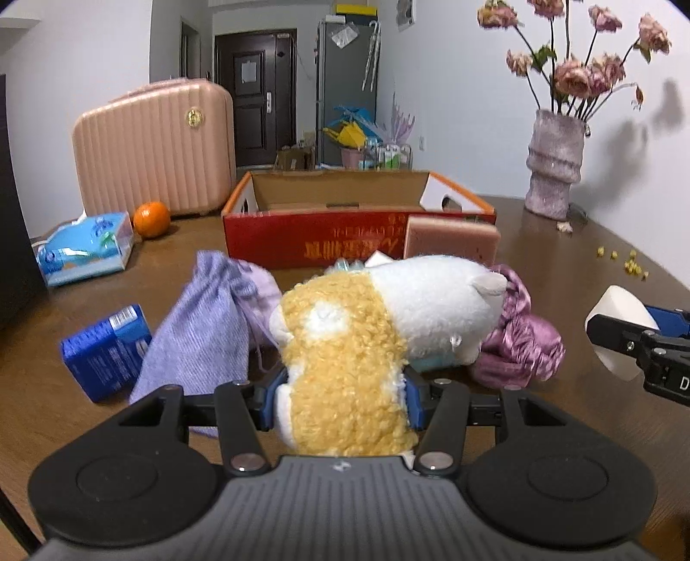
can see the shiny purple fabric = true
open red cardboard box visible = true
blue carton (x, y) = column 105, row 352
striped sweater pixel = striped sweater not visible
